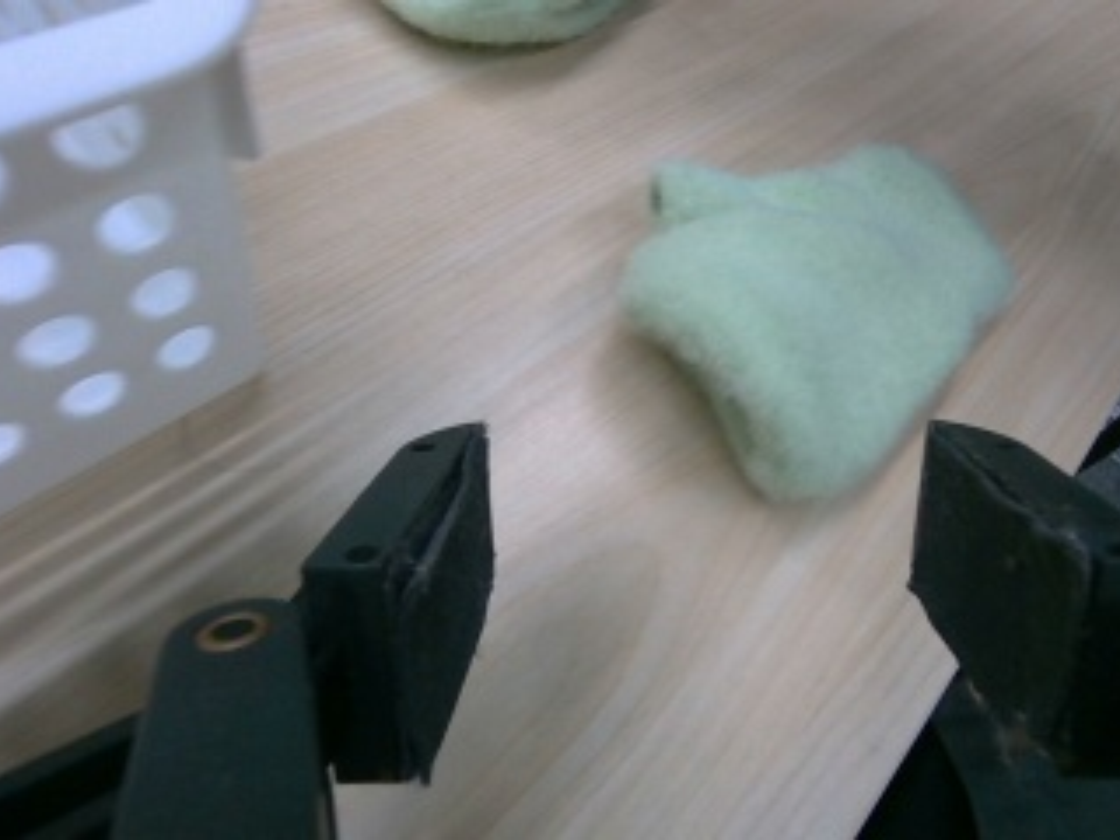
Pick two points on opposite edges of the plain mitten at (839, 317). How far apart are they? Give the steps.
True span ~ 7.2 cm
Endpoints: (732, 172), (913, 417)
Span in the image = sqrt((913 - 732)**2 + (417 - 172)**2) = 305 px
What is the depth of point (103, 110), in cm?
7.3
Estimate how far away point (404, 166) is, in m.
0.186
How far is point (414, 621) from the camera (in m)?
0.071
